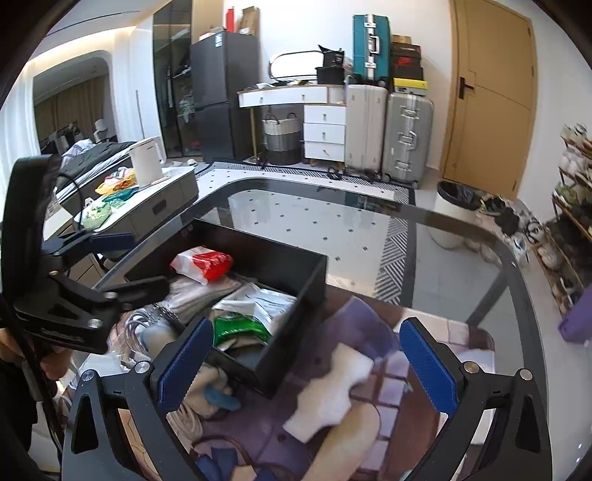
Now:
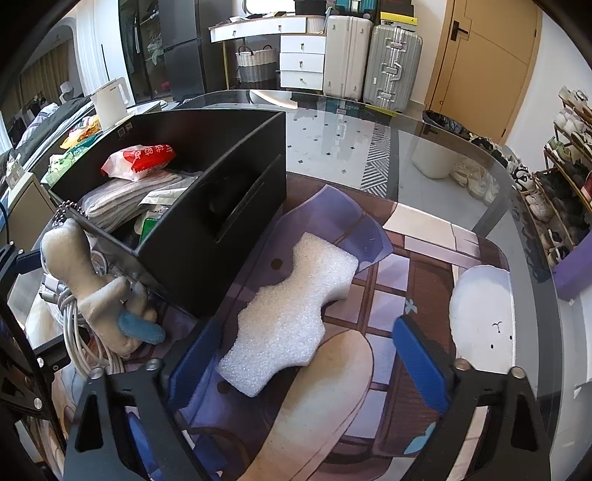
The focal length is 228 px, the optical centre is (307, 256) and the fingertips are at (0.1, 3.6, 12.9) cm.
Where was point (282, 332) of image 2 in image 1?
[325, 406]
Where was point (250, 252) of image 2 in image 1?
[299, 352]
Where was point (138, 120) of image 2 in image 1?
[198, 223]
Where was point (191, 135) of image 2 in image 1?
[249, 252]
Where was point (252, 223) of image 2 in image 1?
[303, 334]
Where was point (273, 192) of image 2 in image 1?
[316, 310]
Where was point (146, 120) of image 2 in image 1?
[205, 225]
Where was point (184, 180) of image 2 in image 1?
[244, 287]
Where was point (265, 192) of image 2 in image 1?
[313, 311]
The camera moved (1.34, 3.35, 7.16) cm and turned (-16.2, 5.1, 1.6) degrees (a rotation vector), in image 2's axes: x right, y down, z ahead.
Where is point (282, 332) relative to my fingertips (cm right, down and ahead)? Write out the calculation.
Same point in image 1: (325, 406)
Lens distortion: too large to triangulate
Depth ≈ 9.9 cm
Right of the camera ≈ -1.1 cm
Down from the camera ≈ 3.5 cm
Offset = (right, down, depth) − fingertips = (-1.1, 3.5, 9.9) − (0.1, 3.6, 12.9) = (-1.2, -0.1, -3.0) cm
Between the fingers? maybe
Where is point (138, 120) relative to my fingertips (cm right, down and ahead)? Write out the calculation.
Same point in image 1: (198, 223)
Lens distortion: too large to triangulate
Depth ≈ 14.8 cm
Right of the camera ≈ -16.7 cm
Down from the camera ≈ -13.5 cm
Offset = (right, down, depth) − fingertips = (-16.7, -13.5, 14.8) − (0.1, 3.6, 12.9) = (-16.8, -17.1, 1.9) cm
Between the fingers? no
